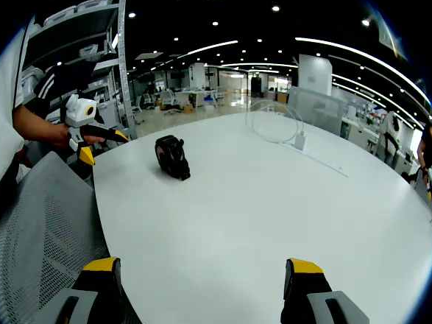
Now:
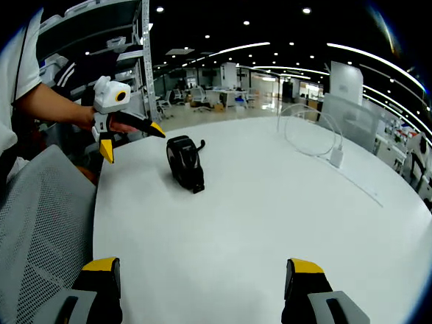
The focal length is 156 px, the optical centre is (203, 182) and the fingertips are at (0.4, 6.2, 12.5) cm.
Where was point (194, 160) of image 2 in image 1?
[180, 154]
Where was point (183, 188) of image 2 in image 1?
[172, 178]
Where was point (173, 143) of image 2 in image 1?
[162, 142]
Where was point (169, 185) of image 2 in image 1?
[159, 177]
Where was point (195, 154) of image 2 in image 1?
[180, 148]
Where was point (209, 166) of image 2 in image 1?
[190, 160]
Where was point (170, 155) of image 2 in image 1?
[159, 152]
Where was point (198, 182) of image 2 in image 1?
[184, 171]
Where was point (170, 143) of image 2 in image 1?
[159, 142]
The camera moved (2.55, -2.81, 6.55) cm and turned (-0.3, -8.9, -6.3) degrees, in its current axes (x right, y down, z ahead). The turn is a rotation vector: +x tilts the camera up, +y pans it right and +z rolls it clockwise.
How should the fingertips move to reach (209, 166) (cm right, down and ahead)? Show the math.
Same point in image 1: (190, 160)
Lens distortion: small
Without the rotation = (190, 160) rotated by (0.3, 8.9, 6.3) degrees = (217, 159)
Parallax in x = 217 − 209 = 8 px, too small to triangulate
Estimated depth ≈ 35.6 cm
Right of the camera ≈ 1.4 cm
Down from the camera ≈ -3.8 cm
From the fingertips = (right, down, depth) − fingertips = (1.4, -3.8, 35.6) − (0.4, 6.2, 12.5) = (1.0, -10.0, 23.1) cm
Would the fingertips close on that exact spot? no
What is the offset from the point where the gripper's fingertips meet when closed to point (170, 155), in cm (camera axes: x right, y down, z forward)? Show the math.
Same point in image 1: (159, 152)
Lens distortion: too large to triangulate
Estimated depth ≈ 30.6 cm
Right of the camera ≈ -6.6 cm
Down from the camera ≈ -5.4 cm
From the fingertips = (right, down, depth) − fingertips = (-6.6, -5.4, 30.6) − (0.4, 6.2, 12.5) = (-7.0, -11.6, 18.1) cm
Would the fingertips close on that exact spot? no
